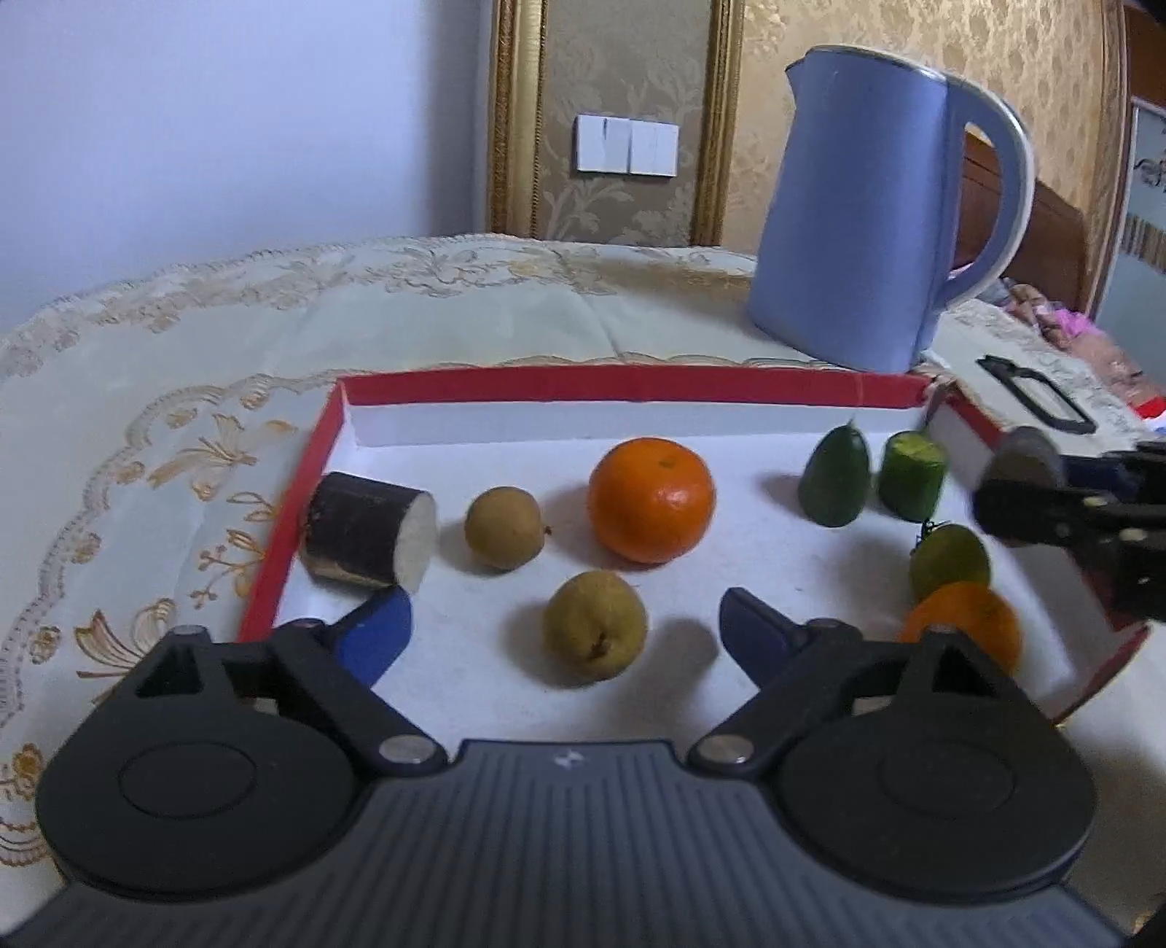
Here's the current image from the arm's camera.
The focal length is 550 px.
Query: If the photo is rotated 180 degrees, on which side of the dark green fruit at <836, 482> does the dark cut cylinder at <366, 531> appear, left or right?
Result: right
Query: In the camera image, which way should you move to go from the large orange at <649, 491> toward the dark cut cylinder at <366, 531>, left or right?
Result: left
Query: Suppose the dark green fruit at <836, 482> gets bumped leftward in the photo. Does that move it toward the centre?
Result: yes
